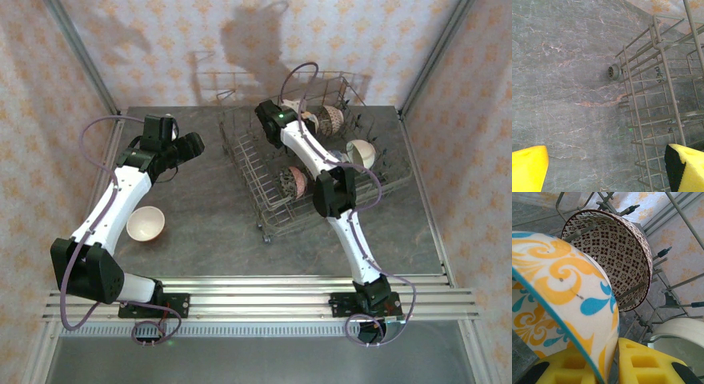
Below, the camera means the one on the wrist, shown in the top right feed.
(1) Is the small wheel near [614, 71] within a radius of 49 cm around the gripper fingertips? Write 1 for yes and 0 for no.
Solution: 1
